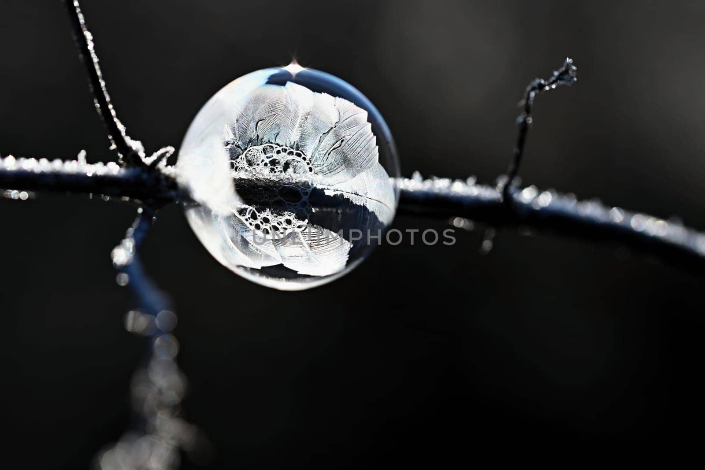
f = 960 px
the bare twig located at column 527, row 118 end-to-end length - 21 millimetres
